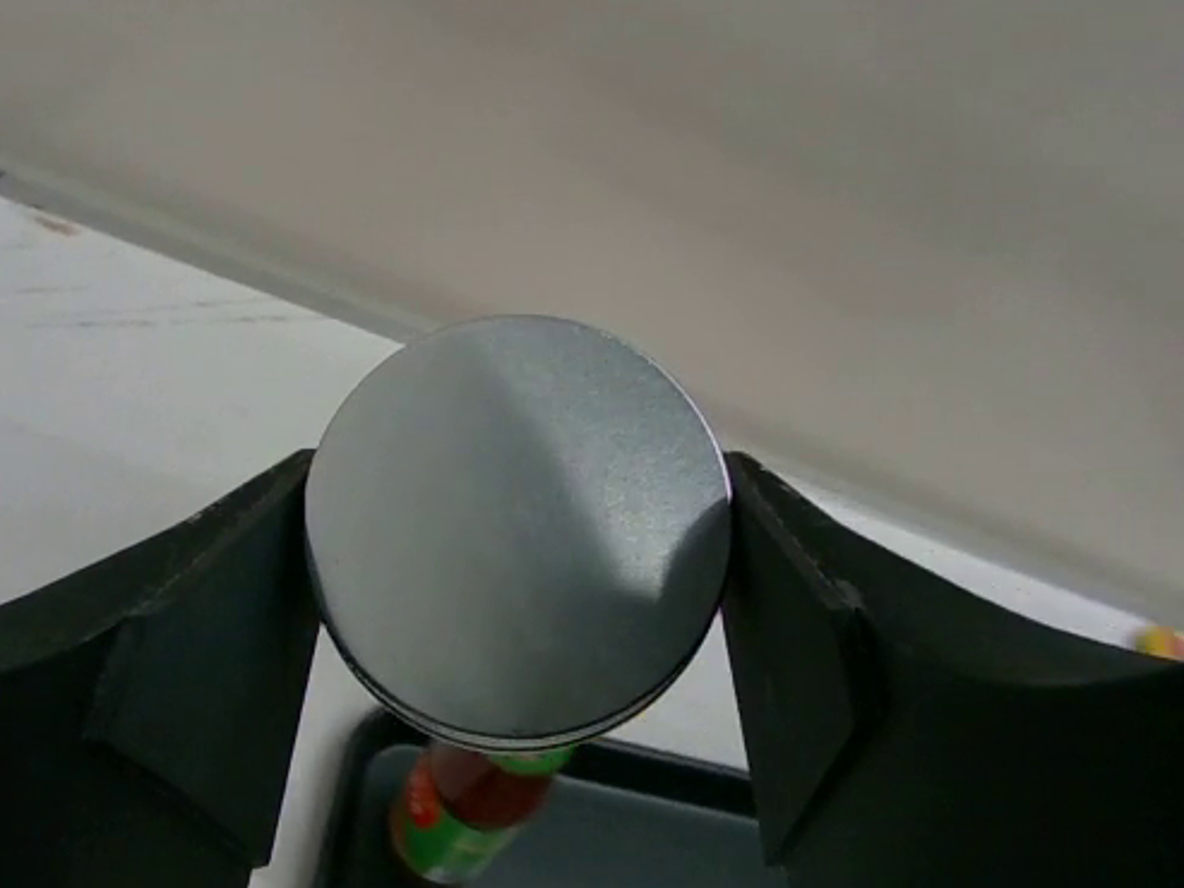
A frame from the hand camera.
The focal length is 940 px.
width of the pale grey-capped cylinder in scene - 55 mm
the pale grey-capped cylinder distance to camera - 125 mm
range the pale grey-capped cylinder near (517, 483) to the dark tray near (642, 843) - 426 mm
